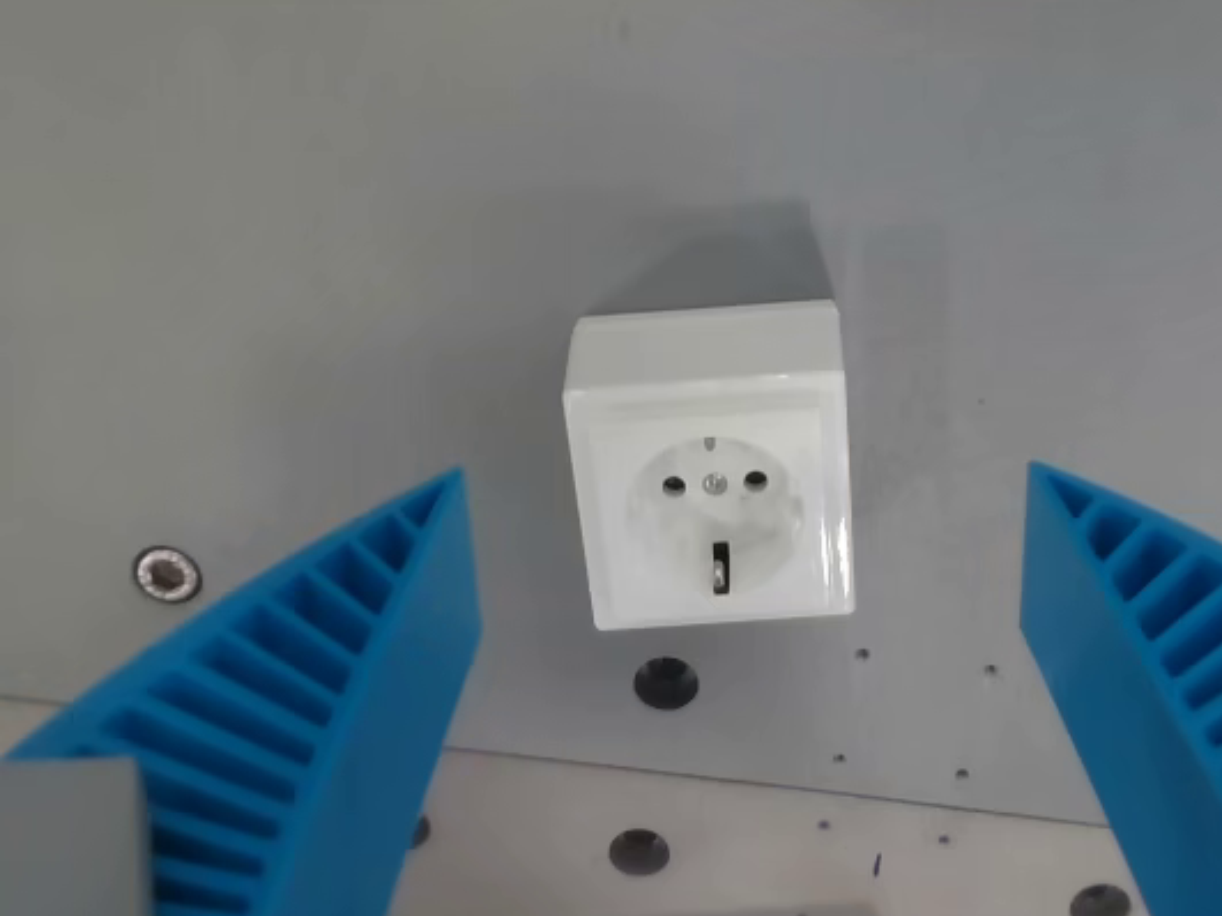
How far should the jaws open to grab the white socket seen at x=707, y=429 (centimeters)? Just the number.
5.9
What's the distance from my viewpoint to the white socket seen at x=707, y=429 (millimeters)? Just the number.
302
